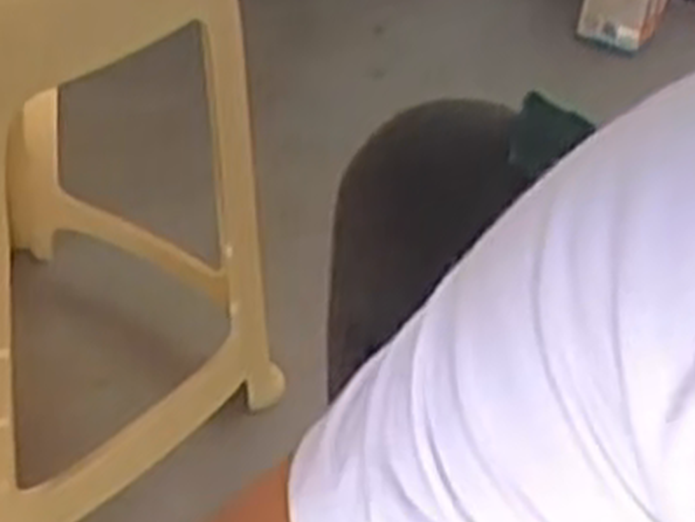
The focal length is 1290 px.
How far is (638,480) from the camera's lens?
0.822ft

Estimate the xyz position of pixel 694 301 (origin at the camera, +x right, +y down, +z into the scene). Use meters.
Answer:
(0.061, 0.007, 0.234)

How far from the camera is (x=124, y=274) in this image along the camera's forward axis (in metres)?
1.18

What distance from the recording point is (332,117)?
1568mm

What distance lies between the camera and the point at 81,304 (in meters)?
1.14

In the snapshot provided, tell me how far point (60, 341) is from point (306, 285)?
0.885 feet

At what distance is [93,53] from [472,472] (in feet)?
1.87

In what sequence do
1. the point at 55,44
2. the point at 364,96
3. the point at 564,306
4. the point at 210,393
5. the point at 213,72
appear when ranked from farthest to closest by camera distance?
the point at 364,96, the point at 210,393, the point at 213,72, the point at 55,44, the point at 564,306

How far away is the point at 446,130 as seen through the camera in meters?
0.63

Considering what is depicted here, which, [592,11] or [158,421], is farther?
[592,11]

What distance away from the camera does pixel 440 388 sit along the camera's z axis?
27.1cm

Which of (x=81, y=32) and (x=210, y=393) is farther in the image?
(x=210, y=393)

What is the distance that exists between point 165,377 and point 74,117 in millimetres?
317

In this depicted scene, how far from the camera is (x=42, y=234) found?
4.024 ft

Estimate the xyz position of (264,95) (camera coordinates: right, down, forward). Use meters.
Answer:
(-0.098, -0.196, 1.531)

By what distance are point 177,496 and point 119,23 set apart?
0.43 meters

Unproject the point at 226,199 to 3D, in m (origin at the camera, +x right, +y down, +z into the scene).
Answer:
(-0.092, -0.046, 0.976)

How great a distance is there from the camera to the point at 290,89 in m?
1.58

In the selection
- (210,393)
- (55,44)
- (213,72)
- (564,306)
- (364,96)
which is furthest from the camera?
(364,96)

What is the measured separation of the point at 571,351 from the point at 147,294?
3.144ft

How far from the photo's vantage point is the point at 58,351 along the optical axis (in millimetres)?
1098

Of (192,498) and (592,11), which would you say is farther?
(592,11)

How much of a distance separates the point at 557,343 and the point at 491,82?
1.61 meters
